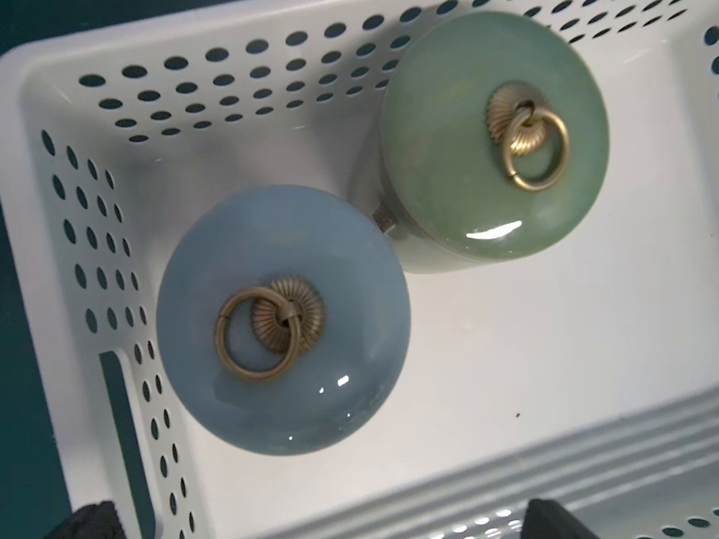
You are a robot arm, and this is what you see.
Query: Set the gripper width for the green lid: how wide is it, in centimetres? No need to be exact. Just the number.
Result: 7
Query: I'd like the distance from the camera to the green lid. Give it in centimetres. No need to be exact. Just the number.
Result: 13
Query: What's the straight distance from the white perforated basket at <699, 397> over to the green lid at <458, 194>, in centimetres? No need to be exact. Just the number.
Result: 21
